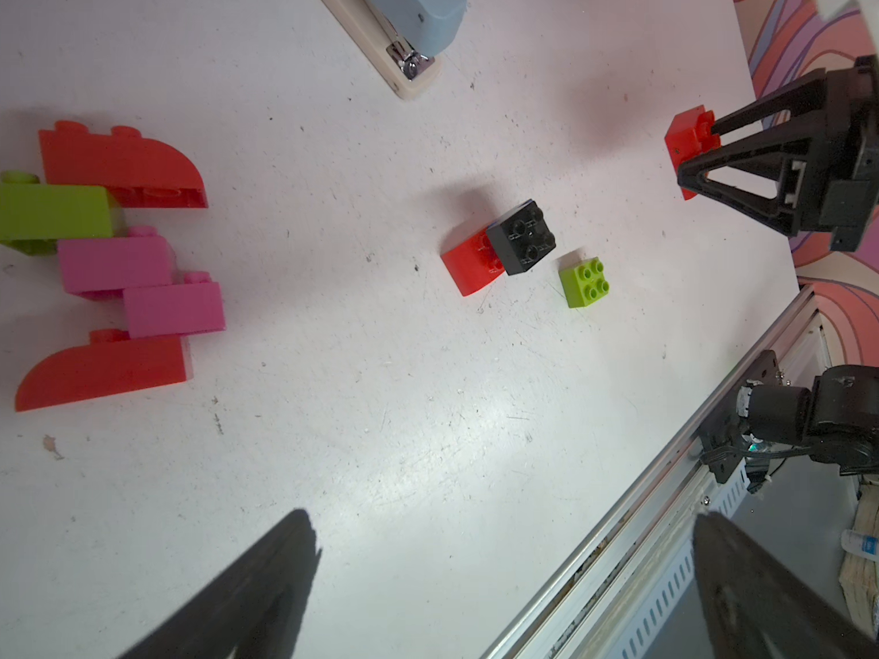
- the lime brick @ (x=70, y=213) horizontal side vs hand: left
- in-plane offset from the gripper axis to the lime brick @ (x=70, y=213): left 16.1 cm, then up 5.5 cm
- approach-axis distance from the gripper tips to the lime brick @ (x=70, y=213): 8.3 cm
